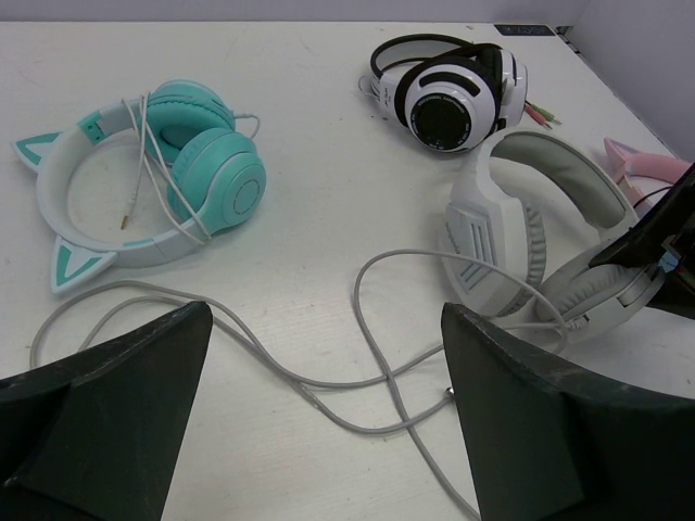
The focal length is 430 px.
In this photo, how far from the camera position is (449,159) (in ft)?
1.63

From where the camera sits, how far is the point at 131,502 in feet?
0.32

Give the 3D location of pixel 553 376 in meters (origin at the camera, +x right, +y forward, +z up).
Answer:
(0.042, 0.082, -0.022)

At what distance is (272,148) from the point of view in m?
0.46

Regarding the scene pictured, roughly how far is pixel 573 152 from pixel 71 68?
1.789 feet

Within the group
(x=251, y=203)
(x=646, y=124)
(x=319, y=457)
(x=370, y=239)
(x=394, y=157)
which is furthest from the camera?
(x=646, y=124)

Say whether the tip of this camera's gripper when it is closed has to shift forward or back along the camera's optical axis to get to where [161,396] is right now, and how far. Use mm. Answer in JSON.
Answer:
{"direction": "back", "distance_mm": 37}

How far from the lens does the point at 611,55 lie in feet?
2.30

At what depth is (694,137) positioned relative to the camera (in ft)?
1.98

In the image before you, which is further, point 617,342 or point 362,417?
point 617,342

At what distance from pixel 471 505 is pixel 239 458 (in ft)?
0.55

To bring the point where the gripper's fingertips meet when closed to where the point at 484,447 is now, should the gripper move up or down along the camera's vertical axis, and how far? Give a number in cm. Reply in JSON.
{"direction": "down", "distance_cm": 3.0}

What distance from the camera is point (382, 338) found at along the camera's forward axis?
1.176 feet

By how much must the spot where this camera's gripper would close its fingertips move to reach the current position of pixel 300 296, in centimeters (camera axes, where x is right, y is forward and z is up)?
(-2.8, 21.8, -1.1)

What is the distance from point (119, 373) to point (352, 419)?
0.25 m

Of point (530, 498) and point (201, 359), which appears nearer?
point (530, 498)

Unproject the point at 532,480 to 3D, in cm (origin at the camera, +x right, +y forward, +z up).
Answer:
(3.7, 8.0, -4.1)

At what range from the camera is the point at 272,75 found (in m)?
0.53

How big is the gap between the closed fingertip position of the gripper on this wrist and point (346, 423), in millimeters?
193

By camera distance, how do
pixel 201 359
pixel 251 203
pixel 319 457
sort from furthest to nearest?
pixel 251 203 → pixel 319 457 → pixel 201 359

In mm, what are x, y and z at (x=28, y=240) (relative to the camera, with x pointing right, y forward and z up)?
(-262, 355, 20)

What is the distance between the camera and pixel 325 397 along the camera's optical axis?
0.33m

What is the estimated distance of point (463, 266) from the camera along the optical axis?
357 mm

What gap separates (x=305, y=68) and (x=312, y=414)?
1.414 ft

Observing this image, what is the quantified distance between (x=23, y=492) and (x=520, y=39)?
813mm

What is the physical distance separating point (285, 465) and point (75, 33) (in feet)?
1.81

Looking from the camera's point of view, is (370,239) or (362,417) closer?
(362,417)
